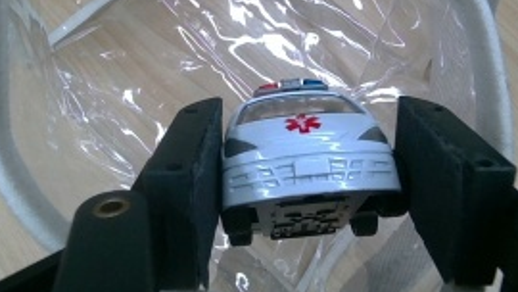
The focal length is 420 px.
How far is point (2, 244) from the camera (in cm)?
25.1
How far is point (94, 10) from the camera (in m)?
0.304
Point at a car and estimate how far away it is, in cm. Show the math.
Location: (311, 181)
Edges: (223, 165), (391, 152)
Span in the image = √((391 − 223)² + (165 − 152)²) = 169 px
True span ≈ 3.8 cm
Depth = focal length × true span / span in the image = 420 × 3.8 / 169 = 9.4 cm
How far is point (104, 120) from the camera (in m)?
0.279
